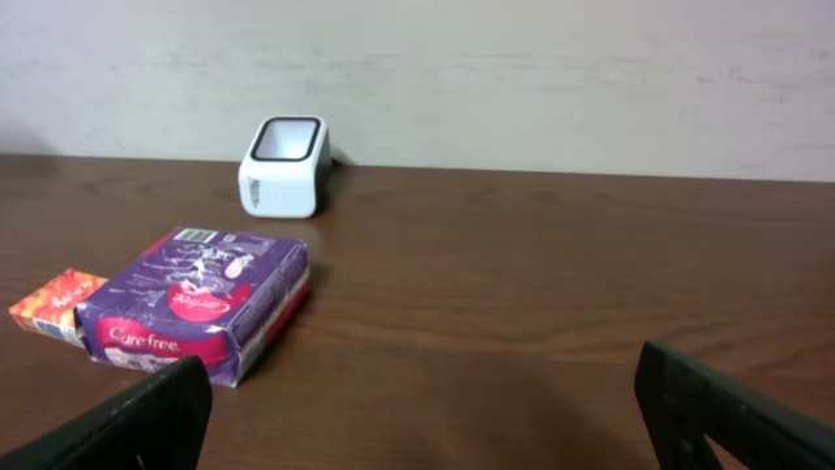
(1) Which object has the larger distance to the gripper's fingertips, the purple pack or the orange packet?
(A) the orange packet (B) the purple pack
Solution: (A) the orange packet
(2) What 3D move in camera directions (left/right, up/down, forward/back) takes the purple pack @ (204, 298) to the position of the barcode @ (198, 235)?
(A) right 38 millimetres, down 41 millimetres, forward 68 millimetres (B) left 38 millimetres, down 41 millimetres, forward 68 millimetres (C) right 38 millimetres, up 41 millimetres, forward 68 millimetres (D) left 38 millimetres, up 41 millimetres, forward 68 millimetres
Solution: (D) left 38 millimetres, up 41 millimetres, forward 68 millimetres
